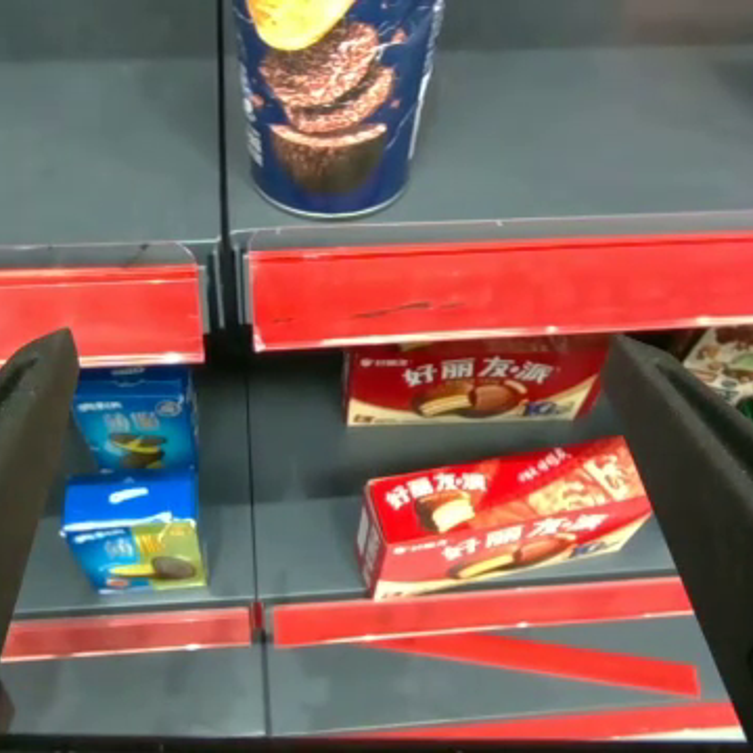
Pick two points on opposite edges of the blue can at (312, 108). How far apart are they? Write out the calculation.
True size ≈ 6.2 cm
Edges: (245, 108), (419, 108)
Size in the image = 419 - 245 = 174 px
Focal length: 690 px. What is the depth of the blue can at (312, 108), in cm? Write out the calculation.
Distance from the camera = focal length * true size / size in the image = 690 * 6.2 / 174 = 24.6 cm
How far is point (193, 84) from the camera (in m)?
0.327
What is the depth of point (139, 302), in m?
0.261
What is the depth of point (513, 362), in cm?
61.6
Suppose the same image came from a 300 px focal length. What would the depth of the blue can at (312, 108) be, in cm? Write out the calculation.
Distance from the camera = focal length * true size / size in the image = 300 * 6.2 / 174 = 10.7 cm
